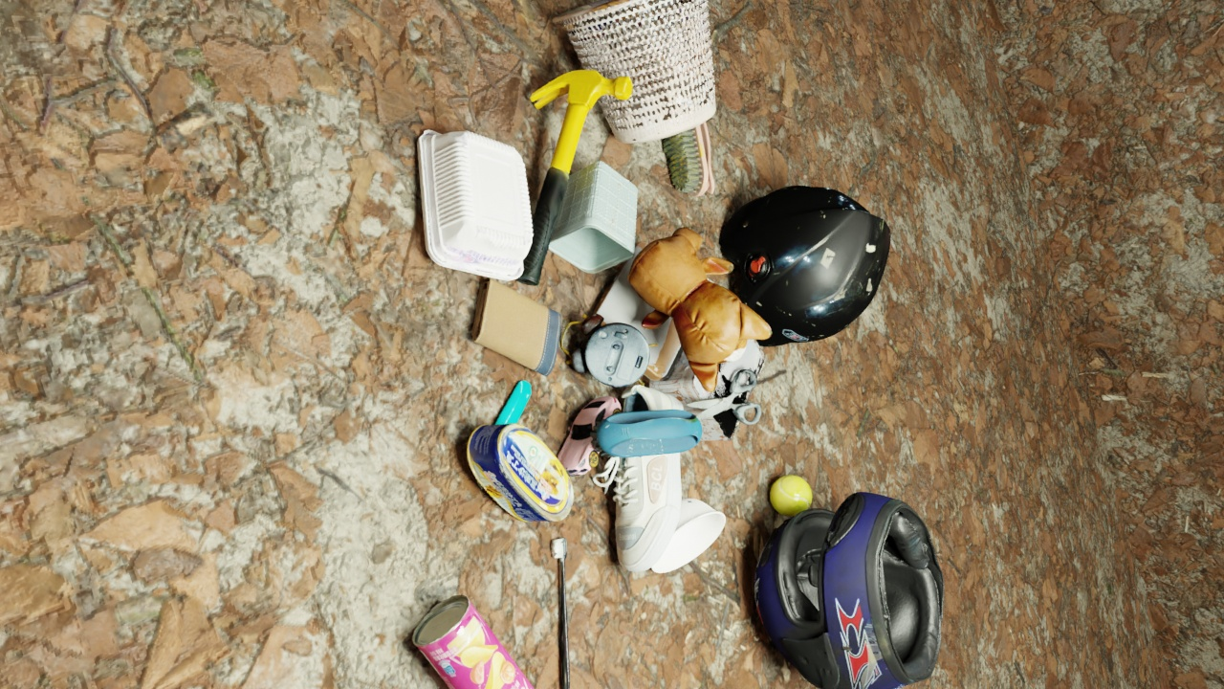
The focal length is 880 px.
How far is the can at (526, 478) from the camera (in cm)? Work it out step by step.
Opposite edges: (477, 427), (563, 519)
Actual size parallel to the image plane ≈ 14.4 cm
Apparent size = √((563 - 477)² + (519 - 427)²) = 126 px
Depth = focal length × actual size / apparent size = 880 × 14.4 / 126 = 100.6 cm
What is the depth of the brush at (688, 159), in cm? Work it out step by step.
Opposite edges: (684, 131), (700, 196)
Actual size parallel to the image plane ≈ 10.4 cm
Apparent size = √((700 - 684)² + (196 - 131)²) = 67 px
Depth = focal length × actual size / apparent size = 880 × 10.4 / 67 = 136.6 cm
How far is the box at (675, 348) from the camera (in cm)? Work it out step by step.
Opposite edges: (633, 255), (757, 422)
Actual size parallel to the image plane ≈ 29.4 cm
Apparent size = √((757 - 633)² + (422 - 255)²) = 208 px
Depth = focal length × actual size / apparent size = 880 × 29.4 / 208 = 124.4 cm
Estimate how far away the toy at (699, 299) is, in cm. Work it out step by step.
Opposite edges: (645, 246), (742, 348)
Actual size parallel to the image plane ≈ 18.2 cm
Apparent size = √((742 - 645)² + (348 - 246)²) = 141 px
Depth = focal length × actual size / apparent size = 880 × 18.2 / 141 = 113.6 cm
